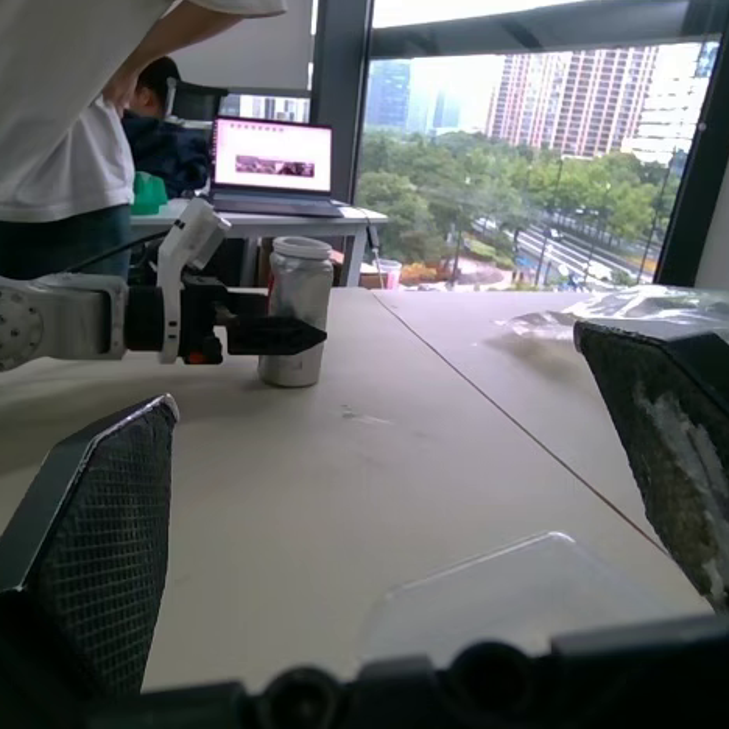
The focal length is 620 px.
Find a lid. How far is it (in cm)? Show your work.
Location: (293, 246)
Opposite edges: (273, 244), (330, 251)
Size in the image = √((330 − 273)² + (251 − 244)²) = 57 px
Actual size ≈ 4.5 cm
Depth = focal length × actual size ÷ size in the image = 620 × 4.5 ÷ 57 = 48.9 cm
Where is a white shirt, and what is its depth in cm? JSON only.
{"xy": [10, 63], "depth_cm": 82.0}
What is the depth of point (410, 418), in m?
0.45
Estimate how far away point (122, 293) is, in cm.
40.7
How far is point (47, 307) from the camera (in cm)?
38.3
